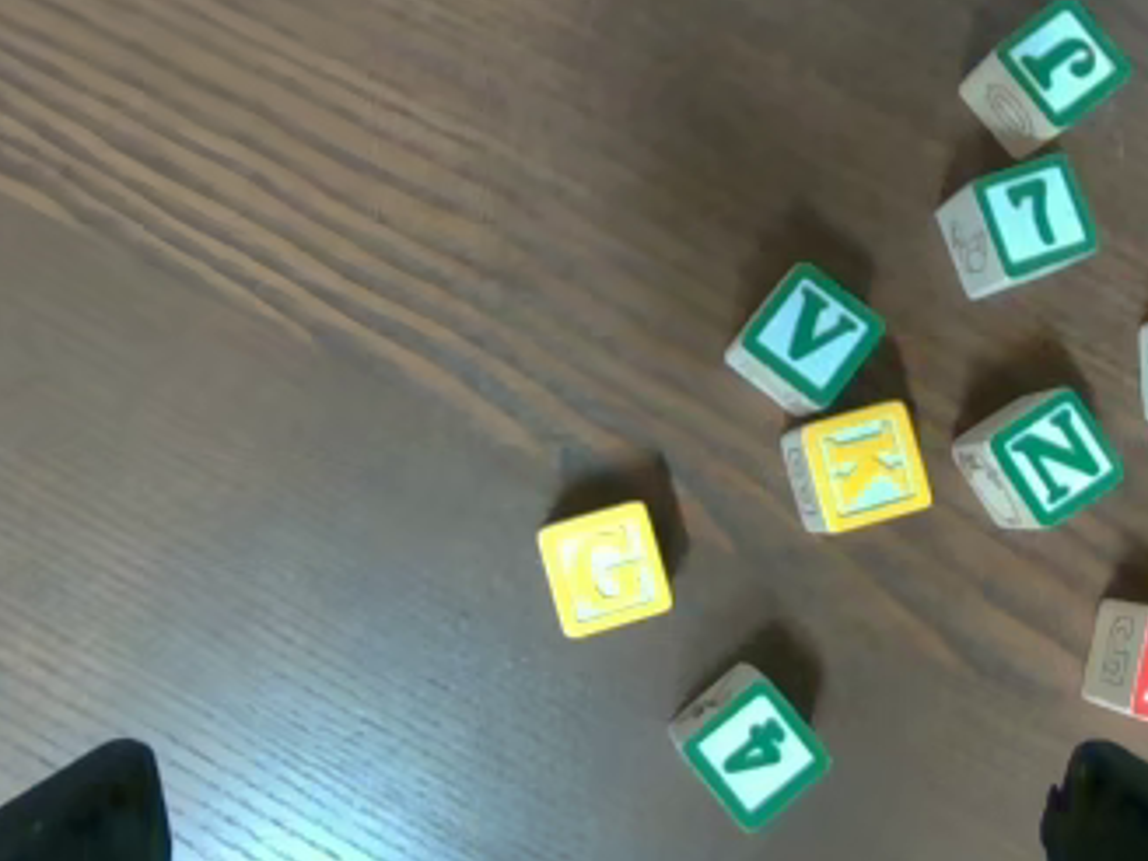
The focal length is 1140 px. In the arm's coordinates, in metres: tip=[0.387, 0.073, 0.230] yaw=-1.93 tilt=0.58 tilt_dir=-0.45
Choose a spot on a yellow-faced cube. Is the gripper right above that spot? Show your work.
Yellow-faced cube: at (603, 551)
Going straight down, the gripper lands at: (544, 619)
Offset right in the picture ≈ 0.015 m
Offset up in the picture ≈ 0.020 m
Picture right, in the arm's axes = (cos(yaw), sin(yaw)) = (cos(-1.93), sin(-1.93)) = (-0.352, -0.936)
Picture up, in the arm's axes = (-sin(yaw), cos(yaw)) = (0.936, -0.352)
Move = offset right × picture right + offset up × picture up = 0.015 × (-0.352, -0.936) + 0.020 × (0.936, -0.352) = (0.013, -0.021) m
New position = tip + move = (0.387, 0.073) + (0.013, -0.021) = (0.400, 0.052) m
Length of the move = √(0.013² + (-0.021)²) = 0.025 m
Lined up (within 0.02 m)? 0.025 ≥ 0.02, so no
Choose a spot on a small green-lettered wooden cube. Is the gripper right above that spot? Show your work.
Small green-lettered wooden cube: at (1016, 218)
Going straight down, the gripper lands at: (544, 619)
Offset right in the picture ≈ 0.129 m
Offset up in the picture ≈ 0.115 m
Picture right, in the arm's axes = (cos(yaw), sin(yaw)) = (cos(-1.93), sin(-1.93)) = (-0.352, -0.936)
Picture up, in the arm's axes = (-sin(yaw), cos(yaw)) = (0.936, -0.352)
Move = offset right × picture right + offset up × picture up = 0.129 × (-0.352, -0.936) + 0.115 × (0.936, -0.352) = (0.062, -0.161) m
New position = tip + move = (0.387, 0.073) + (0.062, -0.161) = (0.449, -0.088) m
Length of the move = √(0.062² + (-0.161)²) = 0.173 m
Lined up (within 0.02 m)? 0.173 ≥ 0.02, so no
